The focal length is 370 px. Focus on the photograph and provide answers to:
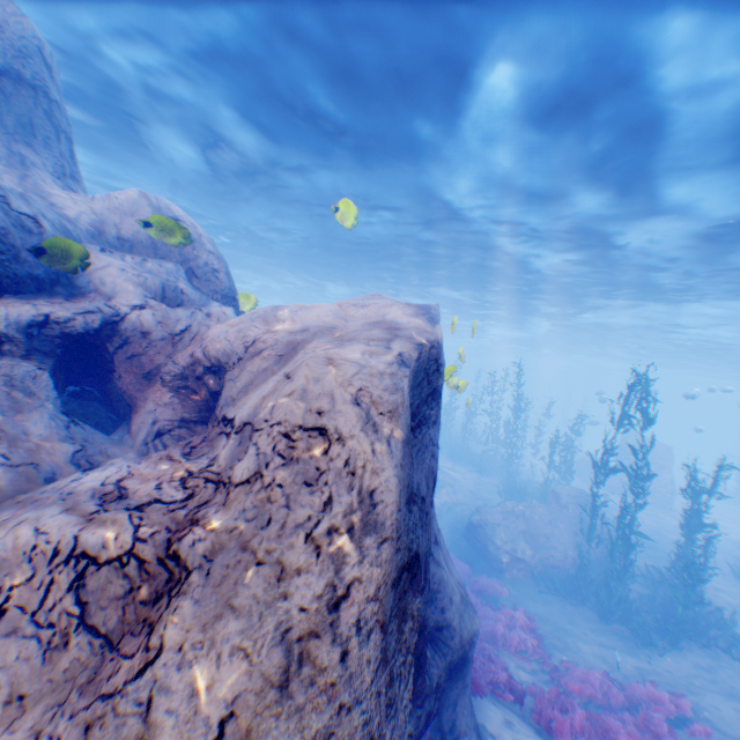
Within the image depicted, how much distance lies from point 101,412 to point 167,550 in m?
4.60

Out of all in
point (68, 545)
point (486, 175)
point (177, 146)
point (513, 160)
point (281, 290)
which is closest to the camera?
point (68, 545)

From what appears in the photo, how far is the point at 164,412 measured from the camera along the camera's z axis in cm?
534

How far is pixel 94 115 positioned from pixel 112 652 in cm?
1745

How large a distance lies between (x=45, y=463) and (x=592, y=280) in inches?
921

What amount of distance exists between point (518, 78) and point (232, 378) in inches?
358

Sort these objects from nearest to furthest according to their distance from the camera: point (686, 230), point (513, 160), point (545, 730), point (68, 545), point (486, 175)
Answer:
1. point (68, 545)
2. point (545, 730)
3. point (513, 160)
4. point (486, 175)
5. point (686, 230)

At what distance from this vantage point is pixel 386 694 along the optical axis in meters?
2.35

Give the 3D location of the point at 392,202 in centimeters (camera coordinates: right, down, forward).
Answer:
(95, -706, 1562)

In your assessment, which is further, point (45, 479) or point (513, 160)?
point (513, 160)

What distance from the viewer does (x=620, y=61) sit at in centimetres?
744

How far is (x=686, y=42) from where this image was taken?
6.81m

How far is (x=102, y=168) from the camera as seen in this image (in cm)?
1791

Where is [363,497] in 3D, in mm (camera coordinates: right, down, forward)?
(-46, 927, 2684)

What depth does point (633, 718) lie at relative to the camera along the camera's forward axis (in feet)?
24.9

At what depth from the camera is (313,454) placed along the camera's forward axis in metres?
2.94

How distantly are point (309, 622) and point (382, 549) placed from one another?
61cm

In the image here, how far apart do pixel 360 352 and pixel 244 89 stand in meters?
10.7

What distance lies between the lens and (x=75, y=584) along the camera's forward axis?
8.66ft

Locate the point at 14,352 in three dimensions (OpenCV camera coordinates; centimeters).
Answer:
(-428, -22, 445)

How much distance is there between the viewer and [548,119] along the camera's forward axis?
933cm

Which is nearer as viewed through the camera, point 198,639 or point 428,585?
point 198,639

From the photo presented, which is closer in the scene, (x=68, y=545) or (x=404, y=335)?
(x=68, y=545)
